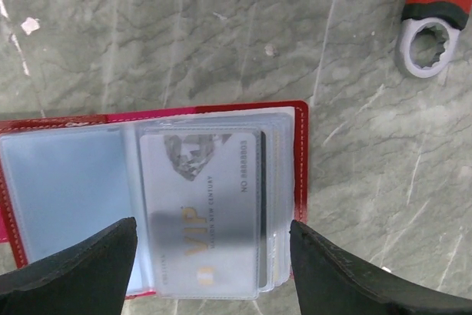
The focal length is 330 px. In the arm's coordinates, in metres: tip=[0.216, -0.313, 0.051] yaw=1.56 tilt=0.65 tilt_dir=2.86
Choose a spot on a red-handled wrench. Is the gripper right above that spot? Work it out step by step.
Red-handled wrench: pixel (440, 15)
Where the gripper would land: (207, 212)
Error right in the image ≈ 0.117 m
Error up in the image ≈ 0.096 m
Image right, in the arm's axes = (cos(yaw), sin(yaw)) = (cos(1.56), sin(1.56)) = (0.011, 1.000)
Image up, in the arm's axes = (-sin(yaw), cos(yaw)) = (-1.000, 0.011)
Move = error right × image right + error up × image up = 0.117 × (0.011, 1.000) + 0.096 × (-1.000, 0.011) = (-0.095, 0.118) m
Goal = tip + move = (0.216, -0.313) + (-0.095, 0.118) = (0.121, -0.195) m
Distance to move = √((-0.095)² + 0.118²) = 0.151 m
Lined up (within 0.02 m)? 0.151 ≥ 0.02, so no
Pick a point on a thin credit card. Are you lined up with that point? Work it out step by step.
Thin credit card: pixel (201, 165)
Where the gripper would land: (207, 212)
Error right in the image ≈ -0.002 m
Error up in the image ≈ 0.025 m
Image right, in the arm's axes = (cos(yaw), sin(yaw)) = (cos(1.56), sin(1.56)) = (0.011, 1.000)
Image up, in the arm's axes = (-sin(yaw), cos(yaw)) = (-1.000, 0.011)
Move = error right × image right + error up × image up = -0.002 × (0.011, 1.000) + 0.025 × (-1.000, 0.011) = (-0.025, -0.002) m
Goal = tip + move = (0.216, -0.313) + (-0.025, -0.002) = (0.191, -0.315) m
Distance to move = √((-0.025)² + (-0.002)²) = 0.025 m
Lined up (within 0.02 m)? 0.025 ≥ 0.02, so no
